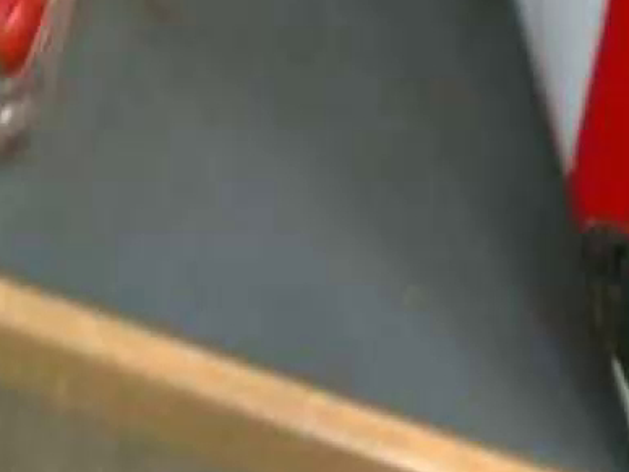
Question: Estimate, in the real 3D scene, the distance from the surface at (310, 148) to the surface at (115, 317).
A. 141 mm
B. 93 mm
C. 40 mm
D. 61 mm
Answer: B.

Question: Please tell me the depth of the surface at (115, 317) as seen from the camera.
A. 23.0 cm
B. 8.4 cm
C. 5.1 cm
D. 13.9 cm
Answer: A.

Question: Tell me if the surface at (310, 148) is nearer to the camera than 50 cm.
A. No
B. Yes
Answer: B.

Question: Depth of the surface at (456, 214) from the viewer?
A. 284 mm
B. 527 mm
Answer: A.

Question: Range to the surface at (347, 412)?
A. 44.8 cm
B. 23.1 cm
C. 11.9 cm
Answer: B.

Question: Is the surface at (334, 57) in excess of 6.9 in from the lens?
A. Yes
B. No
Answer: A.

